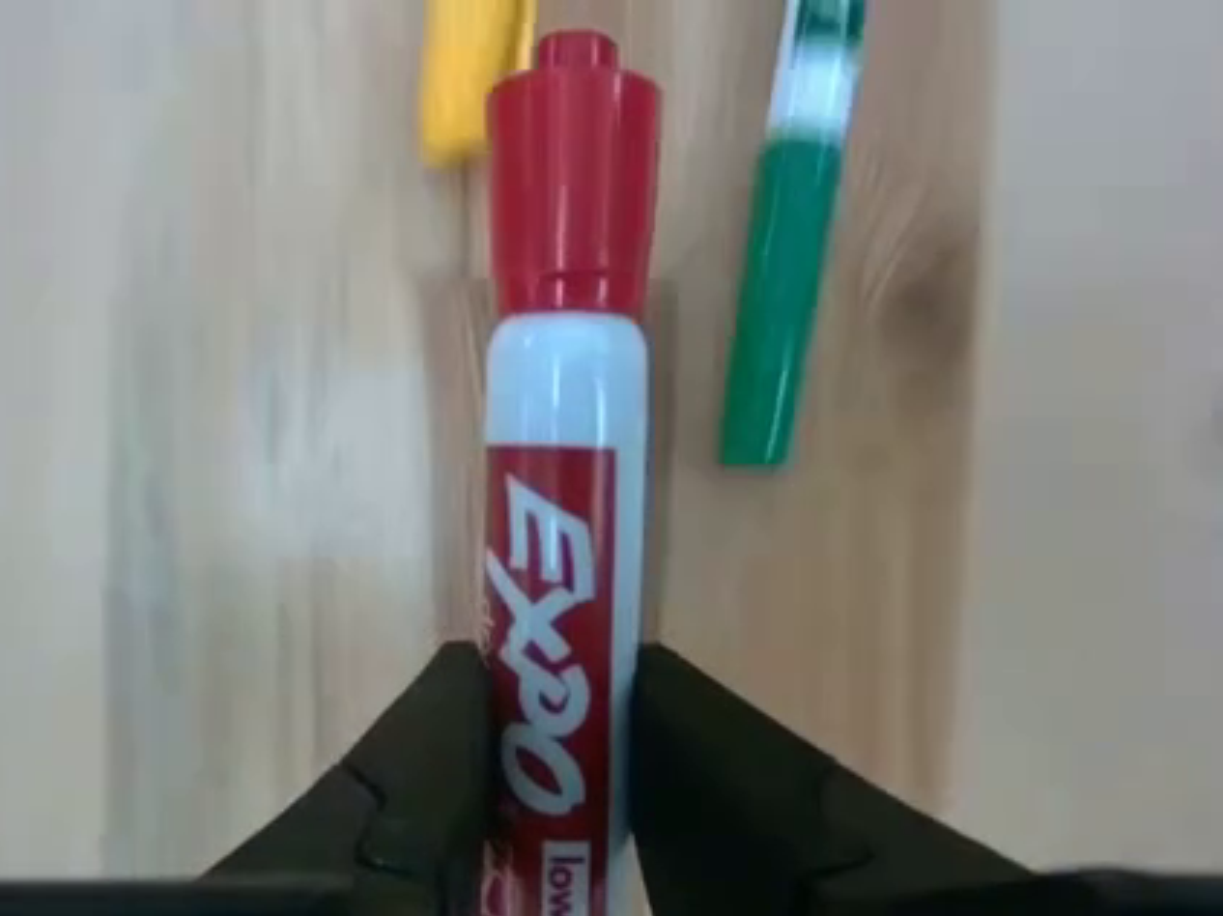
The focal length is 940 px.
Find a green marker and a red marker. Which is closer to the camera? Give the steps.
Green marker: at (821, 47), depth ≈ 12.6 cm
Red marker: at (569, 111), depth ≈ 8.6 cm
Compare the depths: 8.6 < 12.6
Closer: red marker
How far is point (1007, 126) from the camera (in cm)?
13.3
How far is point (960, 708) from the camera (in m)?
0.14
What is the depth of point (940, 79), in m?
0.13
